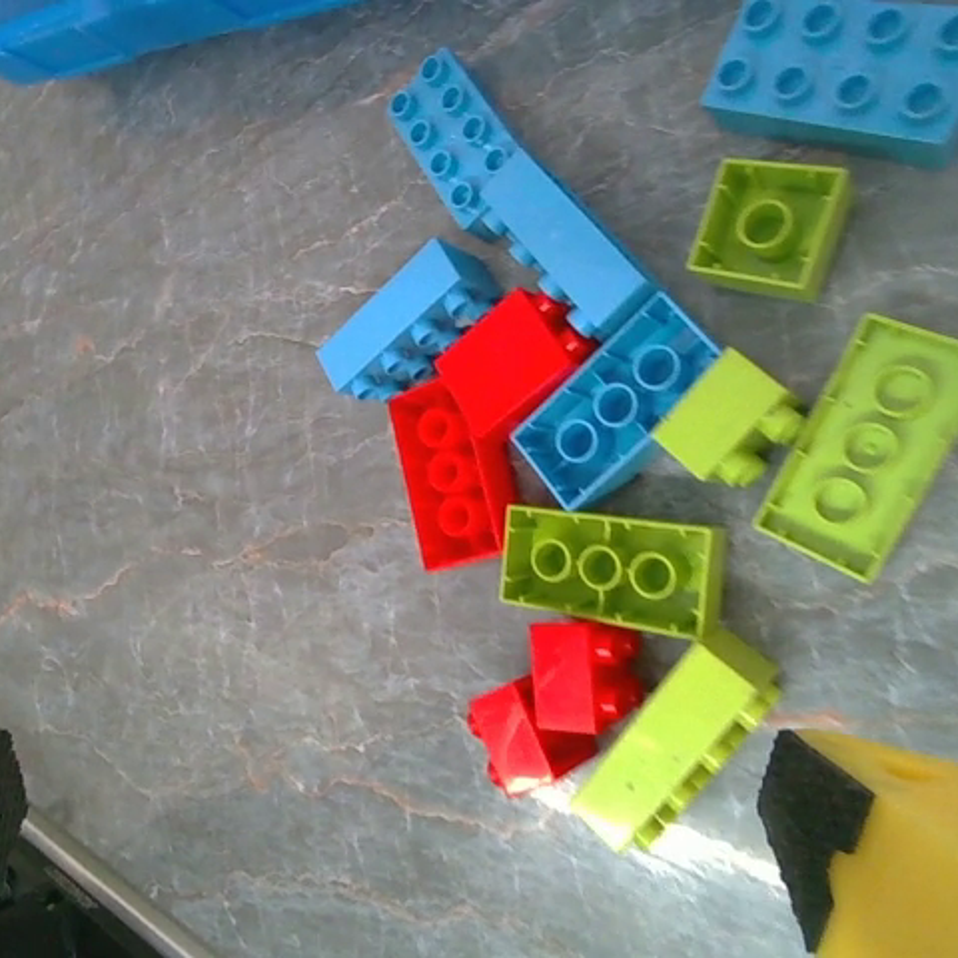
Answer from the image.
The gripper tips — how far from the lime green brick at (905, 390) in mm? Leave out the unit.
181
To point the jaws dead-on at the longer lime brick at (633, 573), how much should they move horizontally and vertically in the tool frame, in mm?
right 71, down 54
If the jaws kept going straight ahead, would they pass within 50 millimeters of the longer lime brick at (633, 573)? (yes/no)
No.
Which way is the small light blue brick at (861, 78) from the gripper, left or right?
right
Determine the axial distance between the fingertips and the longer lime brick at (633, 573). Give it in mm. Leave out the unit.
123
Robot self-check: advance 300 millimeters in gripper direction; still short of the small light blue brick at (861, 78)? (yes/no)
No.
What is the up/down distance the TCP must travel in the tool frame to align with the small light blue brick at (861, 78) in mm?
up 77
